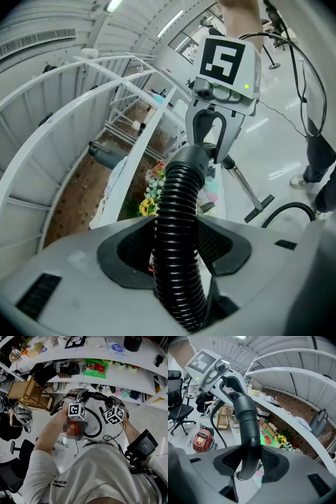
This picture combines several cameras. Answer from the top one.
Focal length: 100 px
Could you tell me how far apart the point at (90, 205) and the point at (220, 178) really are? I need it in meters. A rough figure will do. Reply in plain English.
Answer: They're about 1.28 m apart.
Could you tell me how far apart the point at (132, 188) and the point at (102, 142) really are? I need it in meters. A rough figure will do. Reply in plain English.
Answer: They're about 0.66 m apart.
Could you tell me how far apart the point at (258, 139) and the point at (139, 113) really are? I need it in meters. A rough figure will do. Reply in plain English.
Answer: They're about 1.79 m apart.
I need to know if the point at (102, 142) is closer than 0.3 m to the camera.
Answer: no
